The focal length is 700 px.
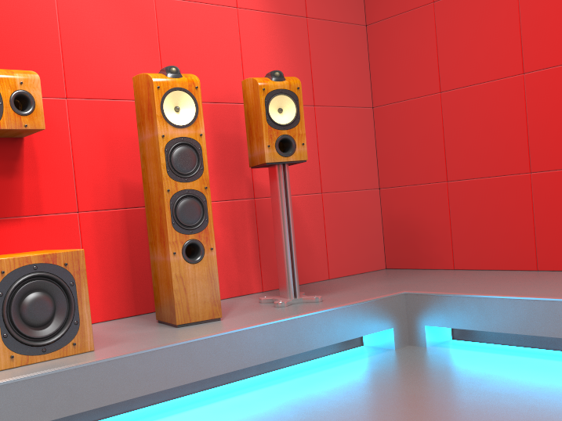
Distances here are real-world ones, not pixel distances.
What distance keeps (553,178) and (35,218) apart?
96.9 inches

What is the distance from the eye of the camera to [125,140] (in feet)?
10.5

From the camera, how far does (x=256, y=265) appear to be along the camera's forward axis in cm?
367

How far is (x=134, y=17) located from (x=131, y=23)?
34mm

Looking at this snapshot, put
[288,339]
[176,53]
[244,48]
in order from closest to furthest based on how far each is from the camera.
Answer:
[288,339] → [176,53] → [244,48]

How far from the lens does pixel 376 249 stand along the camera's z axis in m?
4.29

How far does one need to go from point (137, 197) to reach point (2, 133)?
2.33 feet

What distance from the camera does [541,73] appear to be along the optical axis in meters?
3.52

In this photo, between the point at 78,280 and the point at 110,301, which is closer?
the point at 78,280

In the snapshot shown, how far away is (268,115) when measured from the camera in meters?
3.09

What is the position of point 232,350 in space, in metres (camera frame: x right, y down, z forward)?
(-0.18, 0.52, 2.56)

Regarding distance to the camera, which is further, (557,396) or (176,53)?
(176,53)

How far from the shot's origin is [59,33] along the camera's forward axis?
3024mm

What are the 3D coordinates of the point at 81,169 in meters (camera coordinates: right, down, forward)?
(-0.88, -0.18, 3.05)

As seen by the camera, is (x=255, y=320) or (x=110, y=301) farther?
(x=110, y=301)

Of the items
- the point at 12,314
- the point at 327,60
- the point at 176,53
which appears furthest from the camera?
the point at 327,60

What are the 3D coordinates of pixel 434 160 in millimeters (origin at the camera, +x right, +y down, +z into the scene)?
(874, -282, 4022)

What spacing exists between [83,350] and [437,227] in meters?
2.33

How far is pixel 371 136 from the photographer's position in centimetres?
432

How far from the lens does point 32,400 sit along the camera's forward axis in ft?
6.74

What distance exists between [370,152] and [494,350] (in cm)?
166

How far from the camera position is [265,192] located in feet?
12.3

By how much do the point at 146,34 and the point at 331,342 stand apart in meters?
1.68
